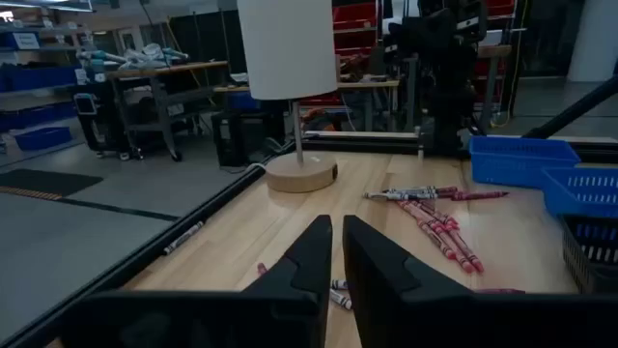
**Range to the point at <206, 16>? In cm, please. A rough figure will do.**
~449 cm.

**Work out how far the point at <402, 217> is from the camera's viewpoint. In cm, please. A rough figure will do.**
~46 cm.

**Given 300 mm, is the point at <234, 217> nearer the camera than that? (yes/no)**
No.

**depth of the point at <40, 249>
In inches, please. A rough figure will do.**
~79 in.

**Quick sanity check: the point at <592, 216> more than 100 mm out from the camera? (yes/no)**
Yes.

